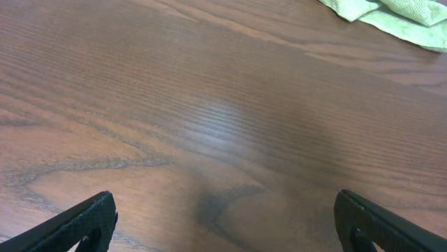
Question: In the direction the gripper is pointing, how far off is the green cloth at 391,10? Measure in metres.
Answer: 0.323 metres

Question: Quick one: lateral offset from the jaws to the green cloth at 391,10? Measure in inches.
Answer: right: 10.4 inches

